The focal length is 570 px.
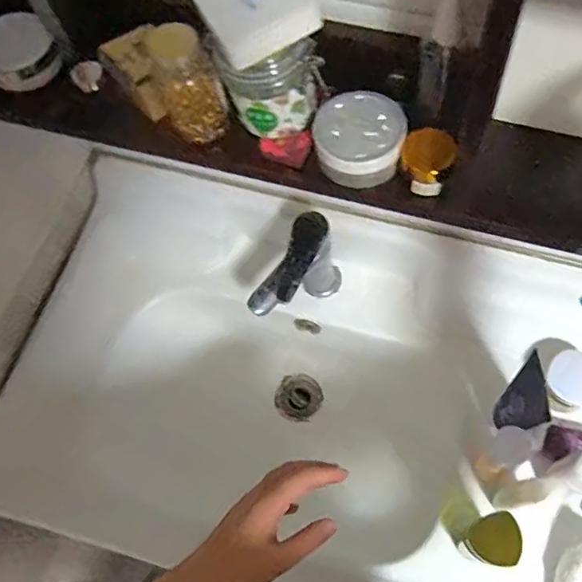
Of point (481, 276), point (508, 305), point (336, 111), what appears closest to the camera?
point (336, 111)

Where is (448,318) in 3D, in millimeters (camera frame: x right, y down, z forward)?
(211, 37, 740)

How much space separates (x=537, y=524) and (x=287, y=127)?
52.2cm

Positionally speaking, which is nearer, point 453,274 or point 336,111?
point 336,111

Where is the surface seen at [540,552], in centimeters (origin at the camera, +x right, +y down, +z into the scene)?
(29.1, 30.4, 61.7)

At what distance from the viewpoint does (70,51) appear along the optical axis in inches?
22.34

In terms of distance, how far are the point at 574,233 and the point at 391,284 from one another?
29.4 cm

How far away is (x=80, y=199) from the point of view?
807mm

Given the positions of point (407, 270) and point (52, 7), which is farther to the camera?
point (407, 270)

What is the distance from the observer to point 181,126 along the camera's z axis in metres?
0.51

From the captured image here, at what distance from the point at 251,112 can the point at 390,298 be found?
1.200ft

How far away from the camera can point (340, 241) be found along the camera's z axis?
782mm

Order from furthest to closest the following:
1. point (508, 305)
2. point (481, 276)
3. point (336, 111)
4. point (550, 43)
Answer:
point (508, 305) → point (481, 276) → point (336, 111) → point (550, 43)

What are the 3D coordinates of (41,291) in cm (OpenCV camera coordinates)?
(-32.3, 0.3, 79.5)

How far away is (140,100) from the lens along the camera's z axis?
20.86 inches

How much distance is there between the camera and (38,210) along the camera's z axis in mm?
743

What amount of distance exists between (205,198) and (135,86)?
30.9 centimetres

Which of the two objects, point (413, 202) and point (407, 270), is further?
point (407, 270)

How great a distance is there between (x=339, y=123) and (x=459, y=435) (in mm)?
430

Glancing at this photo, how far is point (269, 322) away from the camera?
0.81 m

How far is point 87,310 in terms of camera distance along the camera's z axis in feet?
2.61

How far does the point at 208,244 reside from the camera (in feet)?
2.71
